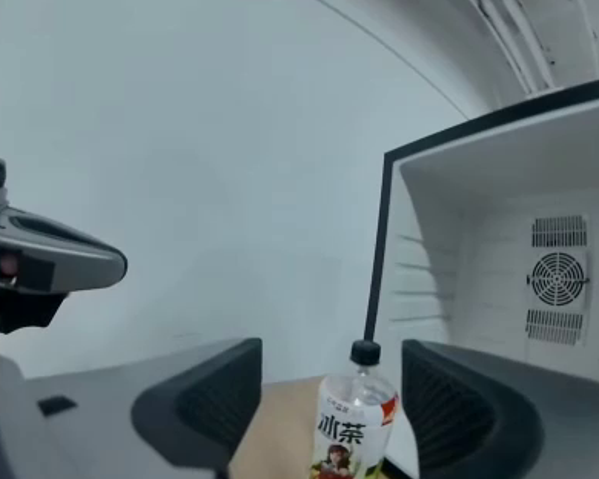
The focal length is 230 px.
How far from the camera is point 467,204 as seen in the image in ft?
1.178

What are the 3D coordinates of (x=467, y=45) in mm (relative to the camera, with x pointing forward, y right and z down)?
(1462, 1578, -1878)

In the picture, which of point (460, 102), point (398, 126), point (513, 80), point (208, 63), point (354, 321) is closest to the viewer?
point (208, 63)

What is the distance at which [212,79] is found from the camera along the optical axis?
0.586 metres

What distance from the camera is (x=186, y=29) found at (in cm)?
53.7

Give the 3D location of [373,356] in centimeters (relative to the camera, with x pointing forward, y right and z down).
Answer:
(20.7, 7.0, 11.6)

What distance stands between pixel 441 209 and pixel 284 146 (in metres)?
0.507

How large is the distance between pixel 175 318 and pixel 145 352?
0.401ft

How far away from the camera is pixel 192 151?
573 millimetres

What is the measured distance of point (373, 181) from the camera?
85.0 cm

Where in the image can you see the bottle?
(350, 452)

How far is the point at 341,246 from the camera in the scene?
30.45 inches

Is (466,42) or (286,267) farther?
(466,42)

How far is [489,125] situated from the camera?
18.5 cm

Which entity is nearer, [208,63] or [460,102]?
[208,63]

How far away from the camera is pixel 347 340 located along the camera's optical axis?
77.5 centimetres

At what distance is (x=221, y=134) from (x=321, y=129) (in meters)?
0.340

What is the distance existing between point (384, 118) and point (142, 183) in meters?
0.933
